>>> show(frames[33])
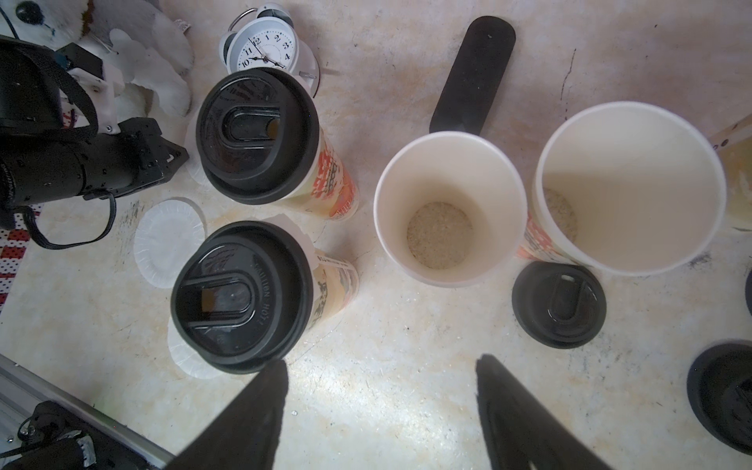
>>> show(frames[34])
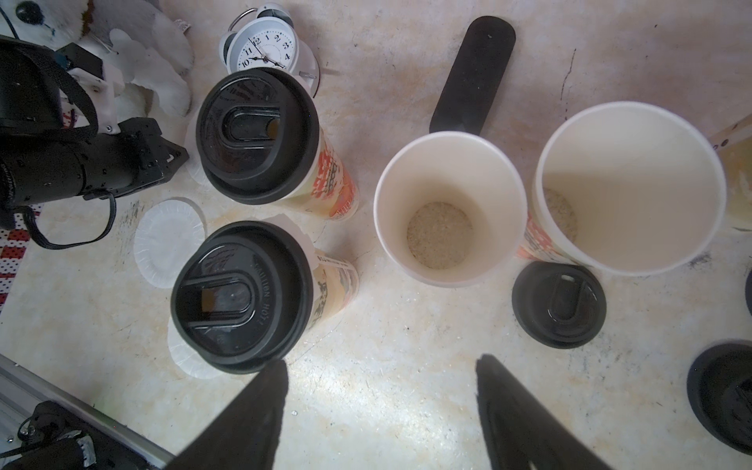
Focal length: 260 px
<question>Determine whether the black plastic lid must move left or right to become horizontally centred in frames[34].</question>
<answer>right</answer>
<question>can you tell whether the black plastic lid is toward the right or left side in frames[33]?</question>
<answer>left</answer>
